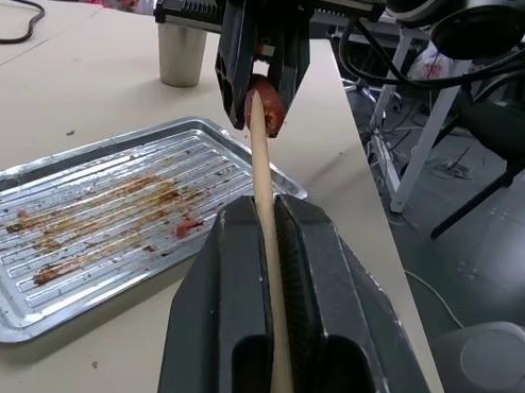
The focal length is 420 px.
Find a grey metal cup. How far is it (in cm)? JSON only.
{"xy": [180, 44], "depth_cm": 45.8}
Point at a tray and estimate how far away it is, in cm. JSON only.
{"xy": [43, 238], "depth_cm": 25.6}
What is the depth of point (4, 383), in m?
0.19
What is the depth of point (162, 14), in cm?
23.7
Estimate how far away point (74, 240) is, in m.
0.26
